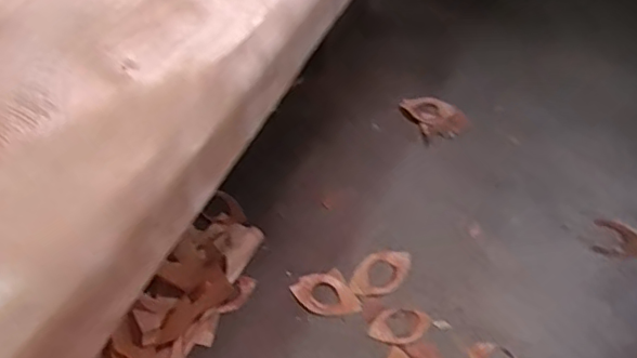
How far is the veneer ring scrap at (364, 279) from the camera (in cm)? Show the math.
Edge pixels: (352, 273), (408, 273)
True span ≈ 14.2 cm
Span in the image = 408 − 352 = 56 px
Focal length ≈ 610 px
Depth = focal length × true span / span in the image = 610 × 14.2 / 56 = 154.7 cm
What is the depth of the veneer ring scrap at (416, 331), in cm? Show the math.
Edge pixels: (370, 324), (428, 328)
True span ≈ 14.3 cm
Span in the image = √((428 − 370)² + (328 − 324)²) = 58 px
Depth = focal length × true span / span in the image = 610 × 14.3 / 58 = 150.4 cm
